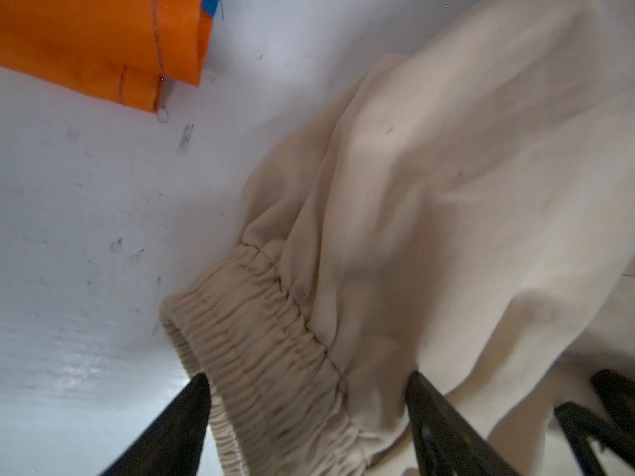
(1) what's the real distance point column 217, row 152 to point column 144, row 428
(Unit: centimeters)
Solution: Looks like 10.8 centimetres.
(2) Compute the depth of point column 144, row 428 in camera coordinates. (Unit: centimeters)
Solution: Approximately 10.7 centimetres.
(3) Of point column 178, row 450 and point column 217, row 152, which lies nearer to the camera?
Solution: That's point column 178, row 450.
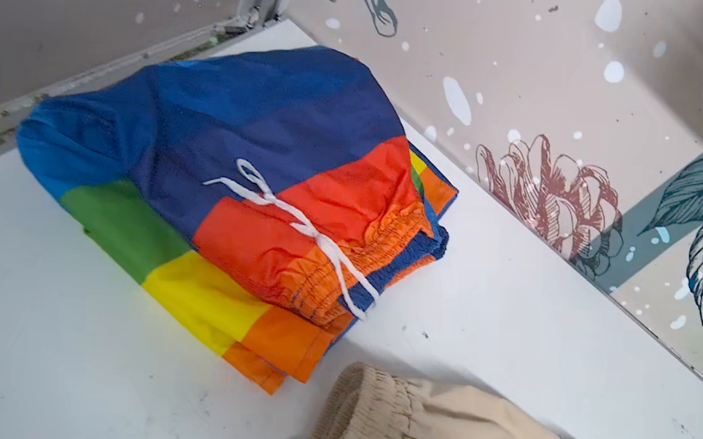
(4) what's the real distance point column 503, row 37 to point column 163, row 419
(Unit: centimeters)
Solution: Looks like 50.3 centimetres.
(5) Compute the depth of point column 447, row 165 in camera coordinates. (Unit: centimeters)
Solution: Approximately 57.6 centimetres.
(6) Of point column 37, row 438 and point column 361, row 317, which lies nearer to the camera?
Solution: That's point column 37, row 438.
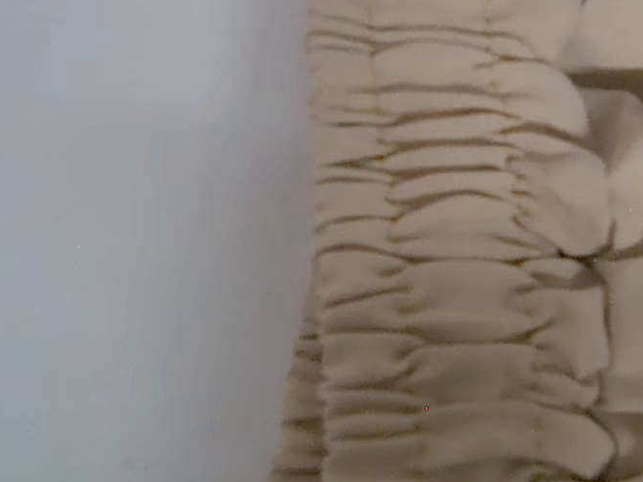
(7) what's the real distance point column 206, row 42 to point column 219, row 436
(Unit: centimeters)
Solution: Looks like 5.9 centimetres.
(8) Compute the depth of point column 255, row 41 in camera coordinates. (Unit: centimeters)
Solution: Approximately 11.3 centimetres.
